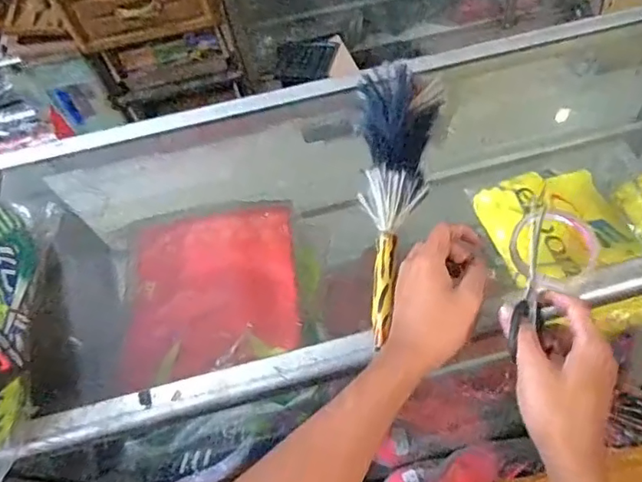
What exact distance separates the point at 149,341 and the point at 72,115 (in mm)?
1394

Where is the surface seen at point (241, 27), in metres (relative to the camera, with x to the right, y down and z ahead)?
(-0.246, -0.686, 1.792)

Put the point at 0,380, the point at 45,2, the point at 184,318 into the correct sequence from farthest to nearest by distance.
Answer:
the point at 45,2, the point at 184,318, the point at 0,380

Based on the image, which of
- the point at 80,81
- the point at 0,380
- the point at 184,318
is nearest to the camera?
the point at 0,380

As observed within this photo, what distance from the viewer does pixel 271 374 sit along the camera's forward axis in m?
0.521

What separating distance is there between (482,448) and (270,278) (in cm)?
69.3

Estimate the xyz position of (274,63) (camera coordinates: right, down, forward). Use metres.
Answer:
(-0.150, -0.597, 1.863)

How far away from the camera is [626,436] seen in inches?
37.71

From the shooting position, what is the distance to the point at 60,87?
1.767 m

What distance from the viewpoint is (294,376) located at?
20.60 inches

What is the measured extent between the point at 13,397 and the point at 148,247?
1.052 feet

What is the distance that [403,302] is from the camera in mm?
483

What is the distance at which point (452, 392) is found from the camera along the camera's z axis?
1.181m

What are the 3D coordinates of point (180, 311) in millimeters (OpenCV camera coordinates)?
(-177, 90, 717)

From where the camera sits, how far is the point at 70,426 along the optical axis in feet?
1.683

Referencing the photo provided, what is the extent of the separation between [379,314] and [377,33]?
1.676 meters

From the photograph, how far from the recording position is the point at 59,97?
5.862 ft

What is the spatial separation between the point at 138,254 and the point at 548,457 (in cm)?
60.1

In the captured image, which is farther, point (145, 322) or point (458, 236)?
point (145, 322)

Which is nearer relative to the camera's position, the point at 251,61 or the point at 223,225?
the point at 223,225

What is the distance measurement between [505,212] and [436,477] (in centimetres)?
68.8

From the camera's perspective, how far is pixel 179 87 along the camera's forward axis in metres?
1.859

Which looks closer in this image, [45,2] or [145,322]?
[145,322]
